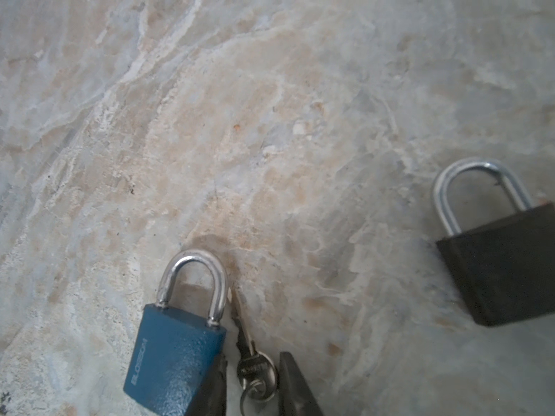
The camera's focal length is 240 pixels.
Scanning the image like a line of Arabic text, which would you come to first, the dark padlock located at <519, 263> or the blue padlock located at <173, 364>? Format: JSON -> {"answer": "the dark padlock"}
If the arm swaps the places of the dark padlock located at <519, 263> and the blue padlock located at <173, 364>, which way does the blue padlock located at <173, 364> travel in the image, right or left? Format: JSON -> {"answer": "right"}
